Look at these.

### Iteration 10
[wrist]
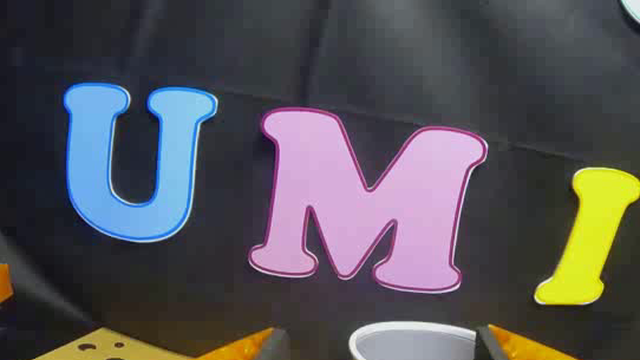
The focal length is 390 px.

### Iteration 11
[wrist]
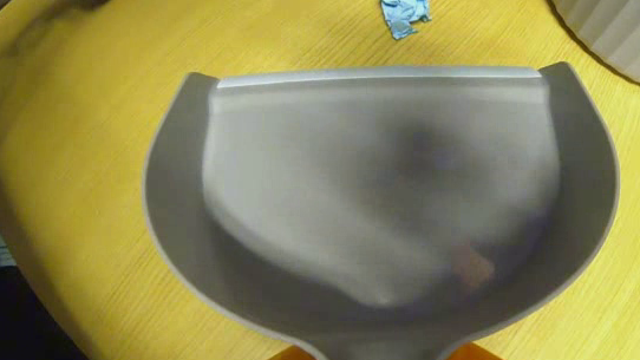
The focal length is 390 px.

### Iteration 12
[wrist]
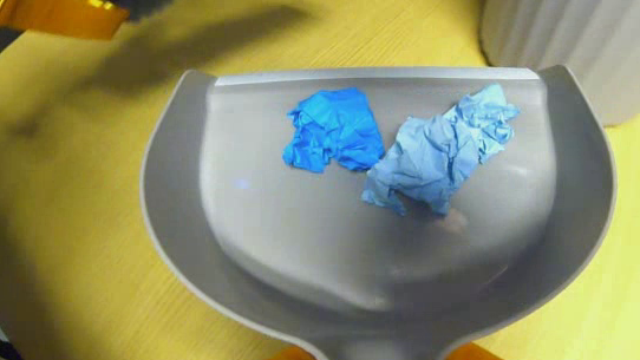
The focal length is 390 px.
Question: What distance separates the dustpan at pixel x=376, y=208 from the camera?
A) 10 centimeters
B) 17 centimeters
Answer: B) 17 centimeters

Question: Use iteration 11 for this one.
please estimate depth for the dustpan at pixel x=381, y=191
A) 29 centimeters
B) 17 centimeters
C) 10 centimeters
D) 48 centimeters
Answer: B) 17 centimeters

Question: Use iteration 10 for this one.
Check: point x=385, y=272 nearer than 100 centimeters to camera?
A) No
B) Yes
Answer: B) Yes

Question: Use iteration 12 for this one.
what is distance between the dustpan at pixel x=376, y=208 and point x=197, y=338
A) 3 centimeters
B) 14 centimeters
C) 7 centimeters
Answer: B) 14 centimeters

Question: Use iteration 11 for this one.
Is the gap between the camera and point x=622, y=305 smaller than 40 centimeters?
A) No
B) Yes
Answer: B) Yes

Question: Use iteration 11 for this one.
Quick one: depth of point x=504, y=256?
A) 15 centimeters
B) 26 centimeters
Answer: A) 15 centimeters

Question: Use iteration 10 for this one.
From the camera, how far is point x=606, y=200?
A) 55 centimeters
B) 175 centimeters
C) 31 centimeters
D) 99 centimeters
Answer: A) 55 centimeters

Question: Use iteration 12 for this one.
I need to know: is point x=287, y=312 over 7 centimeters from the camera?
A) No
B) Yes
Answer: B) Yes

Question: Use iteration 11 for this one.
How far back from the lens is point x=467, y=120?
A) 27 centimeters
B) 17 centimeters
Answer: B) 17 centimeters

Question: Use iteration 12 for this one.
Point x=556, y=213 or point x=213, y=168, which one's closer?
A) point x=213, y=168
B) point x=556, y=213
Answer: B) point x=556, y=213

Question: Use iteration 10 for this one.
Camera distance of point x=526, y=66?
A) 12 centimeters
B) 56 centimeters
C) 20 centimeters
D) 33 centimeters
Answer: B) 56 centimeters

